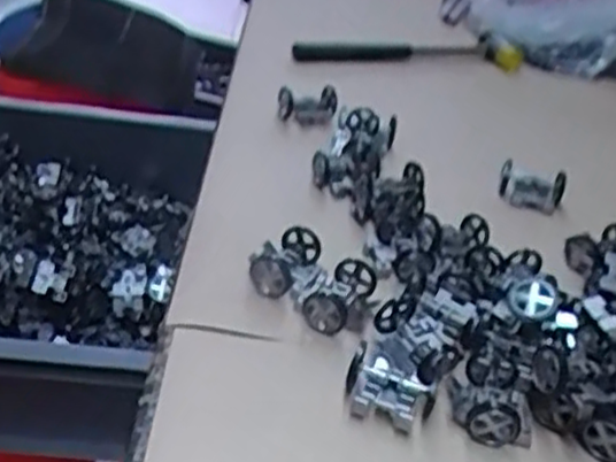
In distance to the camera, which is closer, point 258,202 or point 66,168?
point 258,202

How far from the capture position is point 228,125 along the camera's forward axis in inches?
28.20

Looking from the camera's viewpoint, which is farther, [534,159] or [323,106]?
[534,159]

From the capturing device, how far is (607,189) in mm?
878

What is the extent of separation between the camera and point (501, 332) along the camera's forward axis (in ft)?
1.574

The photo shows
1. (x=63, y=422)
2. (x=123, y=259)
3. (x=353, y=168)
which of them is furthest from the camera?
(x=123, y=259)

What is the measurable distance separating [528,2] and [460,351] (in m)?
0.639

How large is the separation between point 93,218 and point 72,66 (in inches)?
25.90

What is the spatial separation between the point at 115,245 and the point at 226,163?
17.0cm

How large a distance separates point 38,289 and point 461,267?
387 mm

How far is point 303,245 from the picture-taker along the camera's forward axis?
531 mm

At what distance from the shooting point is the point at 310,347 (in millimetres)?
477

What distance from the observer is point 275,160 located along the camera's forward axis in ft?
2.194

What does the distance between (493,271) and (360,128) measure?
0.669 feet

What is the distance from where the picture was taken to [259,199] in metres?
0.652

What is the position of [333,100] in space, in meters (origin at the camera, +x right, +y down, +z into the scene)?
(0.022, -0.112, 0.713)

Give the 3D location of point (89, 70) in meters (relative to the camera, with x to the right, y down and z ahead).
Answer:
(-0.367, -0.269, 1.375)

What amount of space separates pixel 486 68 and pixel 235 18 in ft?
5.708

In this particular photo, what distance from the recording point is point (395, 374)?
1.478 ft

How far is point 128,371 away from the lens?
1.943 ft

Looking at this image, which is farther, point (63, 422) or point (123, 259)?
point (123, 259)

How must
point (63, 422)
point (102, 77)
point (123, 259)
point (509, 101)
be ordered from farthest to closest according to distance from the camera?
point (102, 77), point (509, 101), point (123, 259), point (63, 422)

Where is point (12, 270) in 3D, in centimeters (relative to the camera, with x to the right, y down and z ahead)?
(-26.6, 3.6, 73.4)
